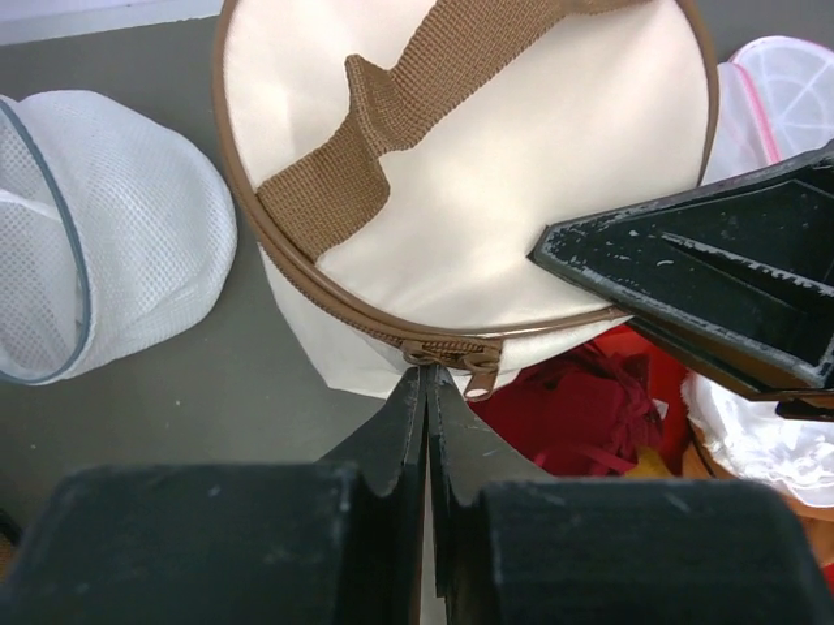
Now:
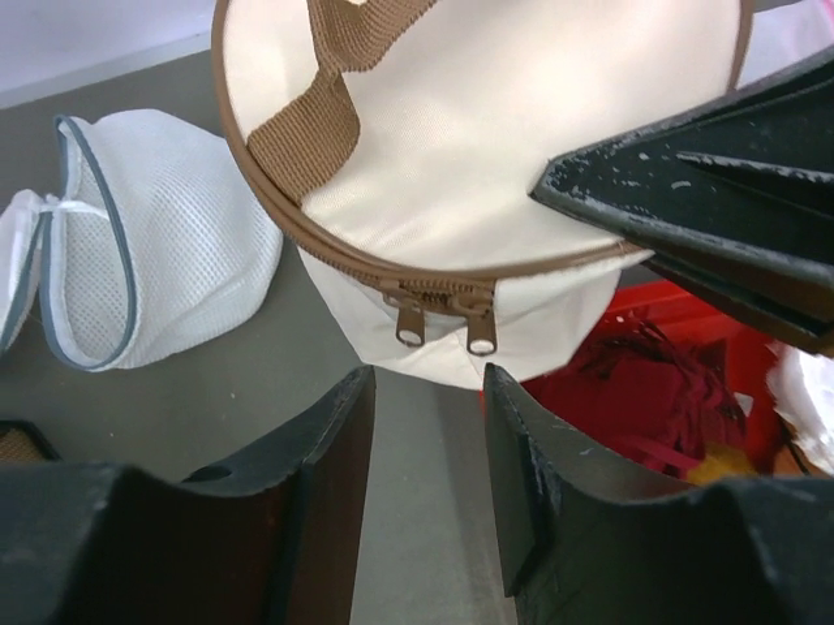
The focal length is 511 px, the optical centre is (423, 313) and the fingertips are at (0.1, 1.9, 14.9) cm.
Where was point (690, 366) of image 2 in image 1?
[628, 382]
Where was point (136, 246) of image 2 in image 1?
[91, 252]
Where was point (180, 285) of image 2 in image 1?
[133, 292]
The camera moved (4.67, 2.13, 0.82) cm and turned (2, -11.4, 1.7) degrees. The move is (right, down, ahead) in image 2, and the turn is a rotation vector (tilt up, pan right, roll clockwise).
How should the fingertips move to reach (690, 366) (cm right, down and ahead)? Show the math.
Match in image 1: (628, 382)
Lens distortion: small
With the camera's turn undone = (628, 382) rotated by (-2, 11.4, -1.7) degrees = (762, 401)
Disparity in x = 762 - 690 = 72 px
Pixels from centre = 762 - 423 = 339 px
Depth = (focal length * move right - pixels from centre * move ahead) / disparity = (511 * 4.67 - 339 * 0.82) / 72 = (2386.37 - 277.98) / 72 = 2108.39 / 72 = 29.3 cm
Right of the camera = (x - centre x) * depth / focal length = (690 - 423) * 29.3 / 511 = 15.3 cm
Down from the camera = (y - centre y) * depth / focal length = (366 - 313) * 29.3 / 511 = 3.0 cm
Offset = (right, down, depth) - fingertips = (15.3, 3.0, 29.3) - (0.1, 1.9, 14.9) = (15.2, 1.1, 14.4) cm
Would the fingertips close on that exact spot? no
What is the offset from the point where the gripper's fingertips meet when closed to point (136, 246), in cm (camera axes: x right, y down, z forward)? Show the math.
Match in image 1: (91, 252)
Lens distortion: small
With the camera's turn undone = (91, 252) rotated by (-2, 11.4, -1.7) degrees = (220, 283)
Disparity in x = 220 - 136 = 84 px
Pixels from centre = 220 - 423 = -203 px
Depth = (focal length * move right - pixels from centre * move ahead) / disparity = (511 * 4.67 - (-203) * 0.82) / 84 = (2386.37 - (-166.46)) / 84 = 2552.83 / 84 = 30.4 cm
Right of the camera: about -17.3 cm
Down from the camera: about -4.0 cm
Offset = (right, down, depth) - fingertips = (-17.3, -4.0, 30.4) - (0.1, 1.9, 14.9) = (-17.4, -5.9, 15.5) cm
Would the fingertips close on that exact spot? no
